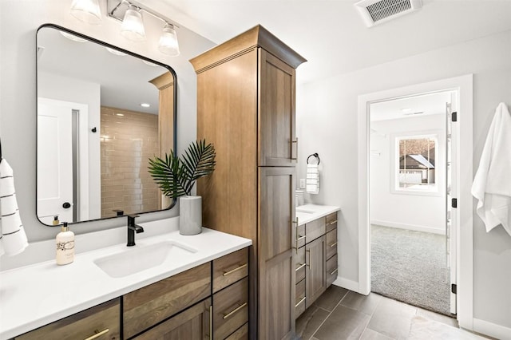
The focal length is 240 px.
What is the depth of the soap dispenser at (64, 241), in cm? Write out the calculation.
Edge pixels: (65, 222), (65, 265)
Real size ≈ 20.7 cm
Size in pixels = 265 - 222 = 43 px
Depth = focal length * real size / size in pixels = 240 * 20.7 / 43 = 115.5 cm
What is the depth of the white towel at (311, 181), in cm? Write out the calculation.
Edge pixels: (313, 164), (312, 194)
Real size ≈ 36.1 cm
Size in pixels = sqrt((313 - 312)^2 + (194 - 164)^2) = 30 px
Depth = focal length * real size / size in pixels = 240 * 36.1 / 30 = 288.8 cm
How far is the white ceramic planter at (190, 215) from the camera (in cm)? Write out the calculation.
Edge pixels: (190, 195), (190, 235)
Real size ≈ 27.1 cm
Size in pixels = 235 - 195 = 40 px
Depth = focal length * real size / size in pixels = 240 * 27.1 / 40 = 162.6 cm
